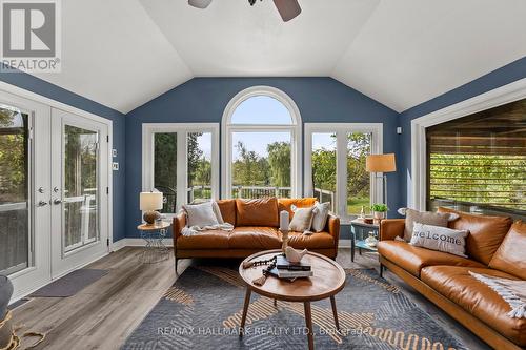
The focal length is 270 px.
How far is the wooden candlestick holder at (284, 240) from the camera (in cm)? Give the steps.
Endpoints: (284, 230), (284, 254)
True size ≈ 21.4 cm
Apparent size = 254 − 230 = 24 px
Depth = focal length × true size / apparent size = 270 × 21.4 / 24 = 240.8 cm
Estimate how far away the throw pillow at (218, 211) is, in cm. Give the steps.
Endpoints: (212, 200), (222, 223)
True size ≈ 38.6 cm
Apparent size = √((222 − 212)² + (223 − 200)²) = 25 px
Depth = focal length × true size / apparent size = 270 × 38.6 / 25 = 416.9 cm
